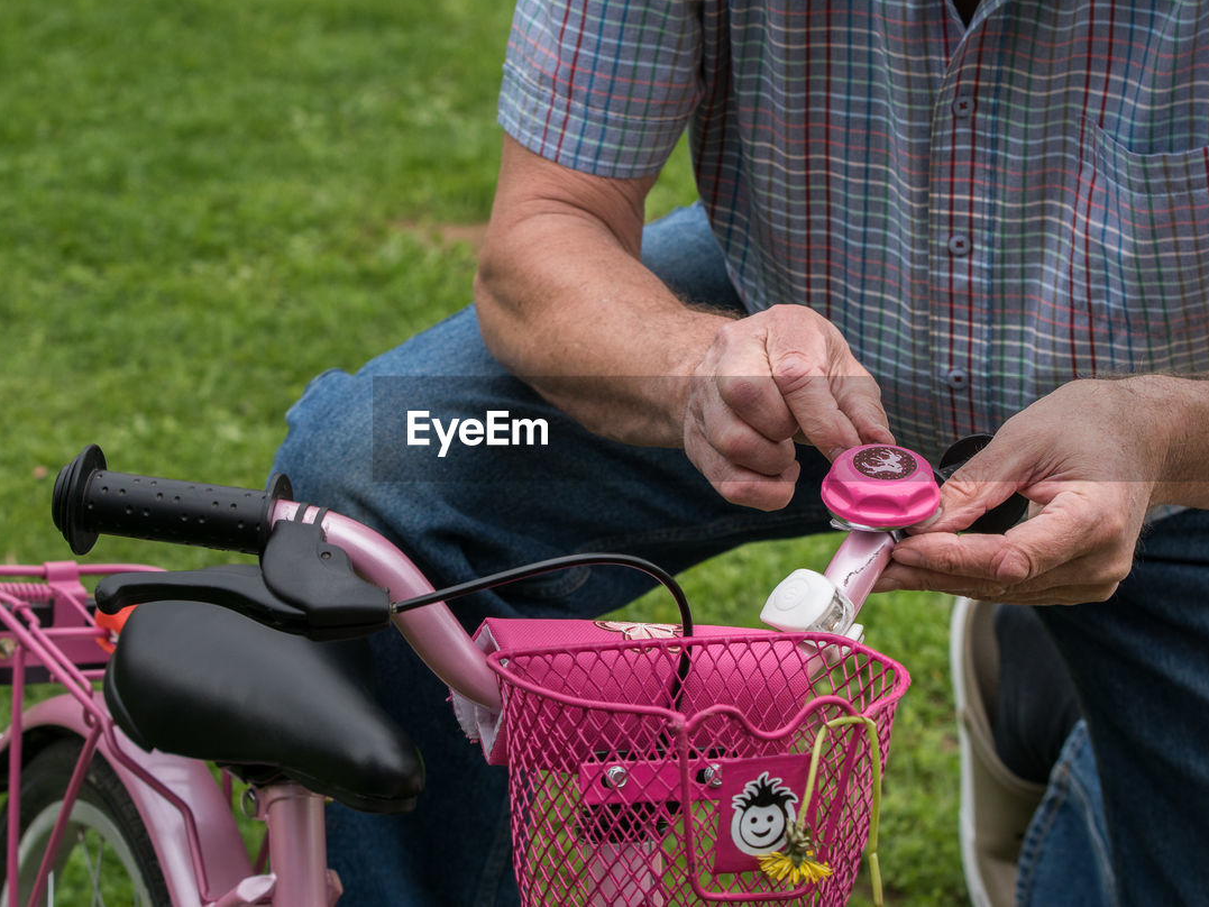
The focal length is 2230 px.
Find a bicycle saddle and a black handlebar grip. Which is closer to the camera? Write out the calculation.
Bicycle saddle: pixel (259, 701), depth ≈ 110.2 cm
Black handlebar grip: pixel (157, 509), depth ≈ 97.1 cm
Compare the depths: 97.1 < 110.2
Closer to the camera: black handlebar grip
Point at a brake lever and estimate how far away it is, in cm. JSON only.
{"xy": [269, 588], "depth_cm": 94.7}
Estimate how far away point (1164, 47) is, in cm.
124.3
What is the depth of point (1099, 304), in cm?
129.6
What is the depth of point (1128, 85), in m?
1.263
